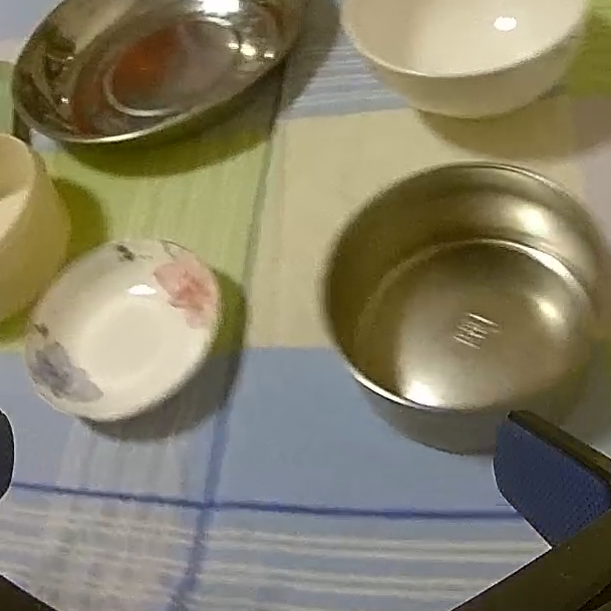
Prompt: After mirroring the image top-to-bottom, is the floral dish located at (129, 323) on the right or left side?
(A) right
(B) left
Response: B

Prompt: Would tapping the steel bowl located at (464, 288) from the left move it closer to the middle of the image?
(A) no
(B) yes
Response: A

